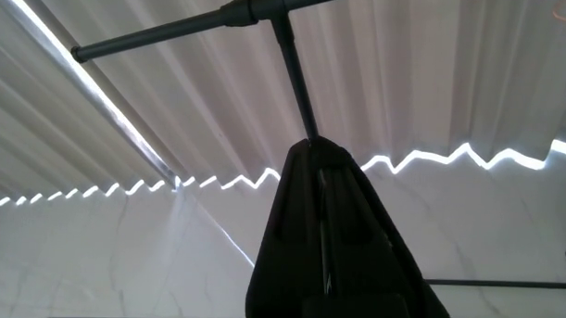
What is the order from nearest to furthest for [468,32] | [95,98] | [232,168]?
[468,32]
[95,98]
[232,168]

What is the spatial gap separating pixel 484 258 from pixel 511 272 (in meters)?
0.090

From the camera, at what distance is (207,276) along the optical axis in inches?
54.42

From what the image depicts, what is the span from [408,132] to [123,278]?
1555mm

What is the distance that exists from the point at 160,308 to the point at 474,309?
126.5cm

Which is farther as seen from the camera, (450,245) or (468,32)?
(450,245)

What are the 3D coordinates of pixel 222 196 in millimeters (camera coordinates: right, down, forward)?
(-321, 203, 1636)

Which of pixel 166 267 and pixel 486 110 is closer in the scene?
pixel 486 110

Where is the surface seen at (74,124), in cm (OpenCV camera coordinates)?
(-103.4, -17.0, 149.3)

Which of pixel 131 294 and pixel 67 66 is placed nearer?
pixel 67 66

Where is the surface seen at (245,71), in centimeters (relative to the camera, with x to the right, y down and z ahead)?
(-14.6, -34.2, 118.5)

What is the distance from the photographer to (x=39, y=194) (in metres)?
2.077

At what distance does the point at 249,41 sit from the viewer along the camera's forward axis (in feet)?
3.509

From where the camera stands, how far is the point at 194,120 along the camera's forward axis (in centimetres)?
141.1

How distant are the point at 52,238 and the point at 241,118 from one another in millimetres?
1453

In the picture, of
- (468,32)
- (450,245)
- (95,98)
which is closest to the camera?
(468,32)

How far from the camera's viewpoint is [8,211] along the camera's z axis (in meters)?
2.112

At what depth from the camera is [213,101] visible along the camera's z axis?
131.8 centimetres

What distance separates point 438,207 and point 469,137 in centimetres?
35.1

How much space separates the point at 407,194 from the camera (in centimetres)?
134.9

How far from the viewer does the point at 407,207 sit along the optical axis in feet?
4.311

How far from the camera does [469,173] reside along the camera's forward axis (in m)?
1.314

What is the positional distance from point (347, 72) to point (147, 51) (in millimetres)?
757
